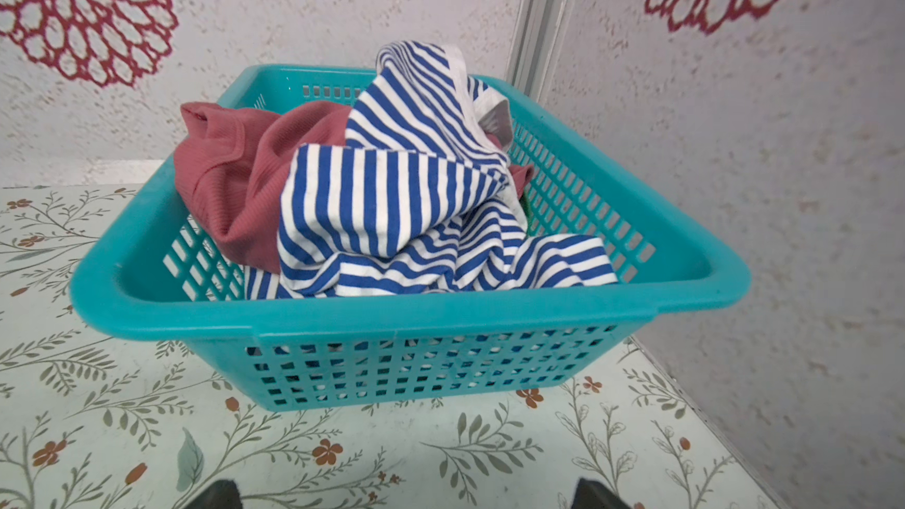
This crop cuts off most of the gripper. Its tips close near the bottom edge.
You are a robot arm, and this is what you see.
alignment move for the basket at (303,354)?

Left 4.3 centimeters, up 0.3 centimeters

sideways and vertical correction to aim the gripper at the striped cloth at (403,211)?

Left 0.0 centimeters, up 5.1 centimeters

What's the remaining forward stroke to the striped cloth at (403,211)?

9.4 centimeters

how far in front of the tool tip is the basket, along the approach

6.0 centimeters

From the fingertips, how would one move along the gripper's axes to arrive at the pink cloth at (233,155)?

Left 8.2 centimeters, up 7.1 centimeters, forward 11.9 centimeters

